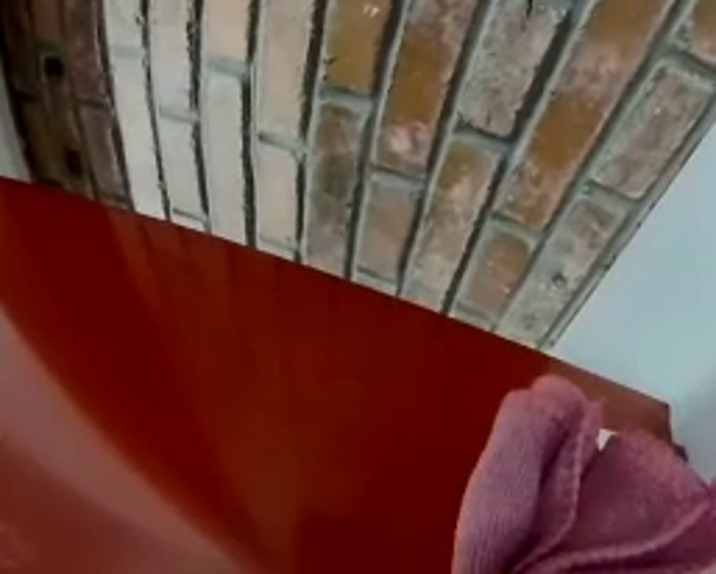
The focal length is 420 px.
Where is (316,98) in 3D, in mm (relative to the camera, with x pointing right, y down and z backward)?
(-41, -164, -385)

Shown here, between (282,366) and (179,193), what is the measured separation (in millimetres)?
421

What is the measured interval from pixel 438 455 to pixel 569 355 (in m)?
0.331

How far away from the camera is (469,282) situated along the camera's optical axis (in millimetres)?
445

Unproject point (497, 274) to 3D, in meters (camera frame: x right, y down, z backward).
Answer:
(0.140, -0.017, -0.424)

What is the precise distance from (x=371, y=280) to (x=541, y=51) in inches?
11.43

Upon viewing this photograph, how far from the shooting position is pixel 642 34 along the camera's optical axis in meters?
0.248

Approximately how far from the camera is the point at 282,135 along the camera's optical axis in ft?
1.380

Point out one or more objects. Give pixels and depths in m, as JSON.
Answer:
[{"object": "pink cloth", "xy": [561, 511], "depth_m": 0.085}]

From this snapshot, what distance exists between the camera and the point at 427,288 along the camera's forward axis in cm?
47.2

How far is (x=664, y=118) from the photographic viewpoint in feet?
0.886

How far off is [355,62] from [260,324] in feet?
0.878

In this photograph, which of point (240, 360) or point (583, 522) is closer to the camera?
point (583, 522)

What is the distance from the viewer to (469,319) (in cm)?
47.5

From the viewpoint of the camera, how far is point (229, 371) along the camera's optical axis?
6.18 inches

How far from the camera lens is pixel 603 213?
33.7 centimetres

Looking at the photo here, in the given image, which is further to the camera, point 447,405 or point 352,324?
point 352,324
